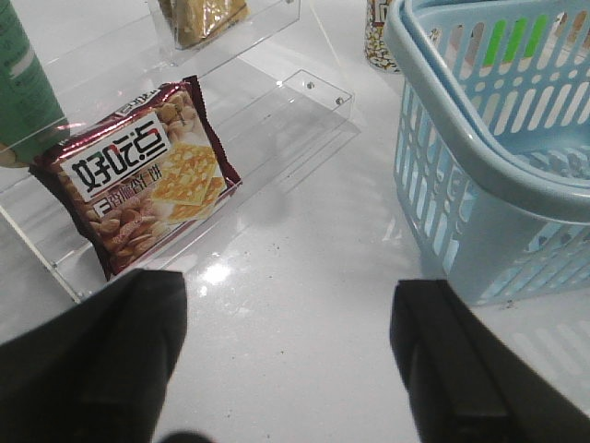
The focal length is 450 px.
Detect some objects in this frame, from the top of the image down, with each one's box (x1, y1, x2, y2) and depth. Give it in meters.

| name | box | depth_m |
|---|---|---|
| blue plastic basket | [384, 0, 590, 304] | 0.234 |
| green bottle | [0, 0, 67, 167] | 0.321 |
| patterned beverage can | [364, 0, 400, 73] | 0.587 |
| brown snack package | [30, 77, 241, 279] | 0.365 |

